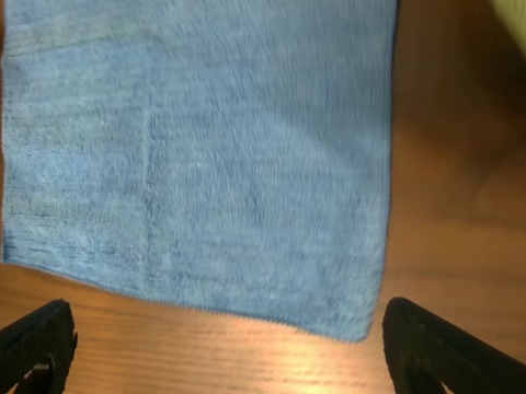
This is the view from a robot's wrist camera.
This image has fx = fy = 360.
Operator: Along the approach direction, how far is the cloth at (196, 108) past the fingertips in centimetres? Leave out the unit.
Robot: 15.6
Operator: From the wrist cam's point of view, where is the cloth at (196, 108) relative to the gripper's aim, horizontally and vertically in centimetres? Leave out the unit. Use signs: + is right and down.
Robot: (-1.8, -2.7)
